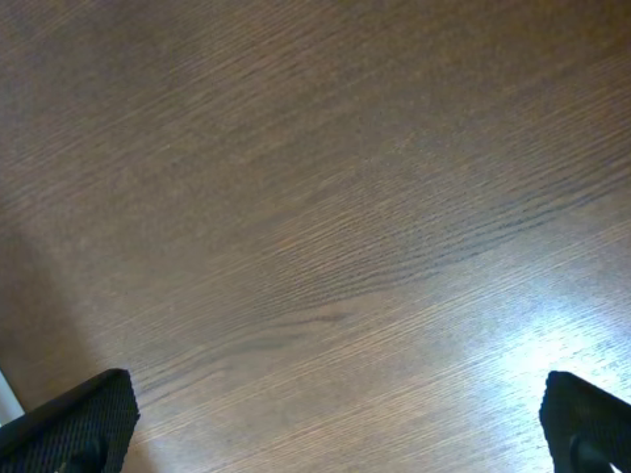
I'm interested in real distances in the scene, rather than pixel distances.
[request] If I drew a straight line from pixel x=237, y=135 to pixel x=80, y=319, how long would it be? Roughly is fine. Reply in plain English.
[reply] My estimate is 19cm.
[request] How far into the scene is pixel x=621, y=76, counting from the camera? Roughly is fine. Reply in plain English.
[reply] I'd estimate 28cm.
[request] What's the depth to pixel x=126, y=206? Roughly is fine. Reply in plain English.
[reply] About 32cm from the camera.
